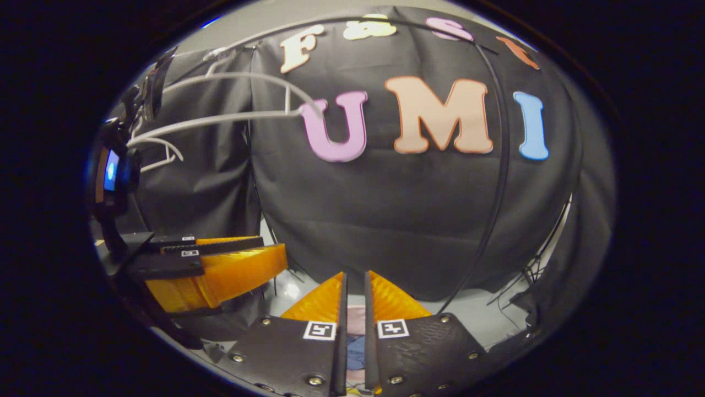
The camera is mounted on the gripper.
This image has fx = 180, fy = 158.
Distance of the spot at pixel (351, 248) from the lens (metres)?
About 0.801 metres
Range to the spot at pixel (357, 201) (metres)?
About 0.700 metres
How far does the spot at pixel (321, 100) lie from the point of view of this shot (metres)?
About 0.566 metres
